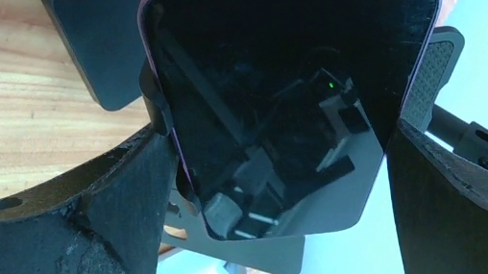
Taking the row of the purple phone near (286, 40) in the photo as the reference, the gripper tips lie below it.
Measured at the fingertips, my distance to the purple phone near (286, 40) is 51 mm.
